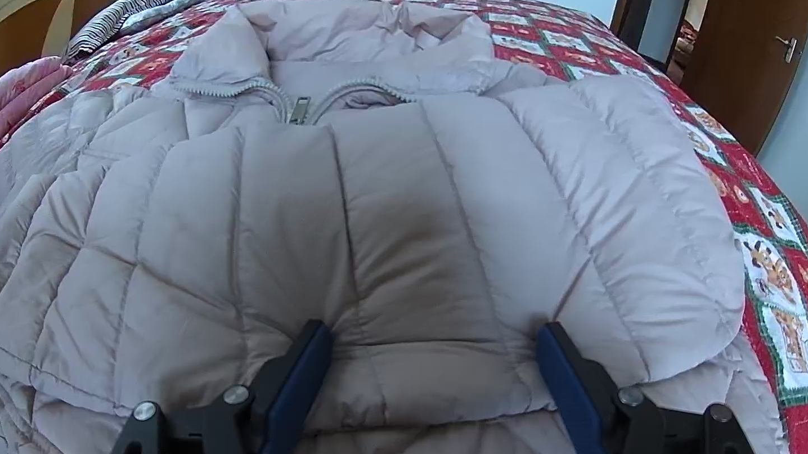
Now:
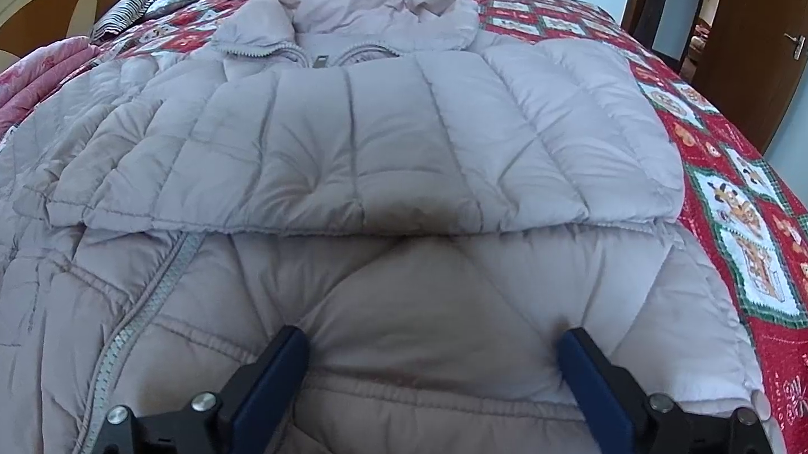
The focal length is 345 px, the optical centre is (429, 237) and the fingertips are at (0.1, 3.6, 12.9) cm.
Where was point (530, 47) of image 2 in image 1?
[567, 93]
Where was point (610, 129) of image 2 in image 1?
[678, 240]
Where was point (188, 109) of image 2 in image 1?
[130, 201]
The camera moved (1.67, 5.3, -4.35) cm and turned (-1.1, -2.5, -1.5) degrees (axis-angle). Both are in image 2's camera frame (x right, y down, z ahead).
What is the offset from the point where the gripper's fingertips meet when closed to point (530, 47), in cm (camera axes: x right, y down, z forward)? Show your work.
In image 1: (567, 93)
Lens distortion: large, but it has little effect on this depth
Corrected for the turn = (567, 93) rotated by (1.1, 2.5, 1.5) degrees = (590, 86)
Shift in x = 590 - 530 = 60 px
Pixels from centre = 590 - 429 = 161 px
Depth = (focal length * move right - pixels from centre * move ahead) / shift = (345 * 1.67 - 161 * (-4.35)) / 60 = (576.15 - (-700.35)) / 60 = 1276.5 / 60 = 21.3 cm
Right of the camera: about 7.3 cm
Down from the camera: about -13.6 cm
From the fingertips = (right, down, depth) - fingertips = (7.3, -13.6, 21.3) - (0.1, 3.6, 12.9) = (7.2, -17.2, 8.4) cm
Between the fingers? no
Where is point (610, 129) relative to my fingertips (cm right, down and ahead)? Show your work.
In image 1: (678, 240)
Lens distortion: too large to triangulate
Depth: about 15.6 cm
Right of the camera: about 9.5 cm
Down from the camera: about -5.7 cm
From the fingertips = (right, down, depth) - fingertips = (9.5, -5.7, 15.6) - (0.1, 3.6, 12.9) = (9.4, -9.3, 2.7) cm
Between the fingers? no
